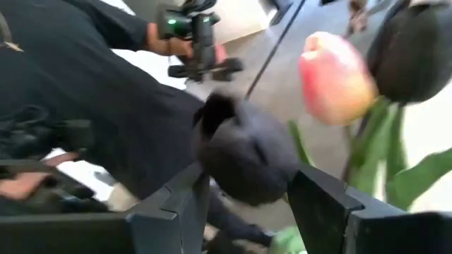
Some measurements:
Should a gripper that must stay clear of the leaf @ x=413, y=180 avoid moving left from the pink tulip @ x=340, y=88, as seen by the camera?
no
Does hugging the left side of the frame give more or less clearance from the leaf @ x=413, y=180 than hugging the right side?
more
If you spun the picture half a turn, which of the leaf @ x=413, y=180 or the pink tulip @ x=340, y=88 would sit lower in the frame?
the pink tulip
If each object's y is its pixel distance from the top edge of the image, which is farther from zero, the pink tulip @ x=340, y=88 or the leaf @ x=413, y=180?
the leaf
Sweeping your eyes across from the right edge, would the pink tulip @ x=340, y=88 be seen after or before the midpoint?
before
